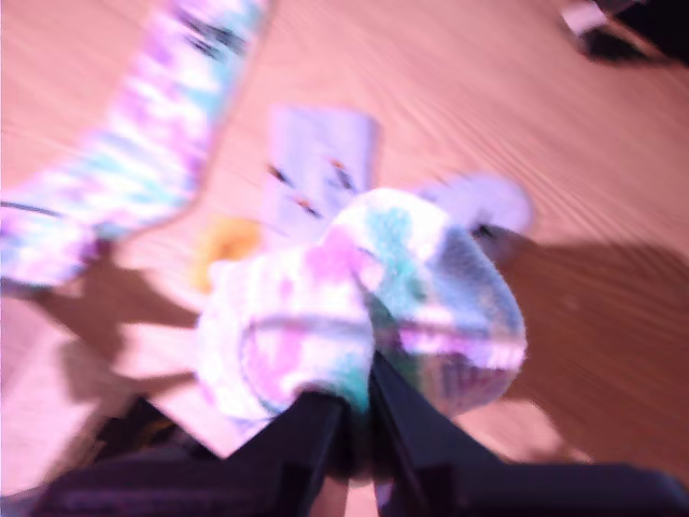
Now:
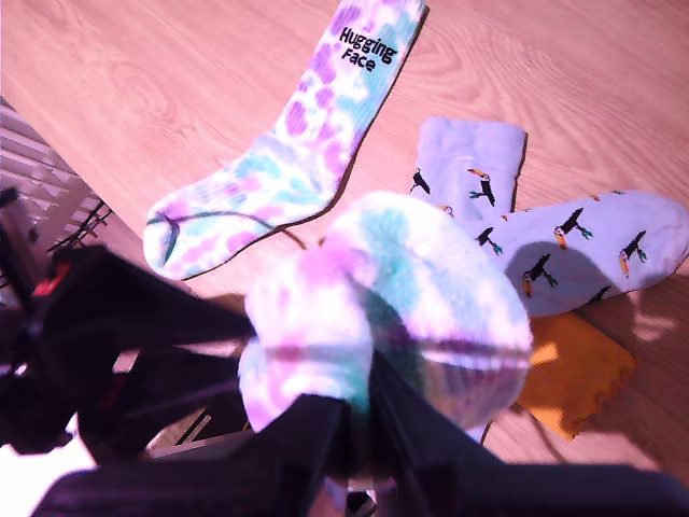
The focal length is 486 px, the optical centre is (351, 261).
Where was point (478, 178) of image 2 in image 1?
[336, 168]
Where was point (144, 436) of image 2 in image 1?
moved
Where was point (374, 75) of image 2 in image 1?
[227, 68]
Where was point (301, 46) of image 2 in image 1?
[146, 38]
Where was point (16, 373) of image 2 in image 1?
out of view
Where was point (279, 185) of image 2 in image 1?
[131, 187]
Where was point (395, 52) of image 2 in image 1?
[248, 44]
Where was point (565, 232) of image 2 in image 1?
hidden
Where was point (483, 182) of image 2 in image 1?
[341, 172]
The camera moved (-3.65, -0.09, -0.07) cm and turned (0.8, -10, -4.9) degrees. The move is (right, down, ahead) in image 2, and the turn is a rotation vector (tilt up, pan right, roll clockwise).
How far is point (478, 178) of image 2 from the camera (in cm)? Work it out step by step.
Same point in image 1: (336, 168)
Lens distortion: small
With the camera's turn undone = (336, 168) rotated by (-0.8, 10, 4.9) degrees = (429, 177)
Disparity in x = 429 − 478 = -49 px
Pixels from centre = 429 − 351 = 78 px
Depth = (focal length × move right − pixels from centre × move ahead) / disparity = (486 × (-3.65) − 78 × (-0.07)) / (-49) = (-1773.9 − (-5.46)) / (-49) = -1768.44 / (-49) = 36.1 cm
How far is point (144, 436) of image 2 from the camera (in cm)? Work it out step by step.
Same point in image 1: it moved, so can't triangulate
Depth ≈ 23.0 cm
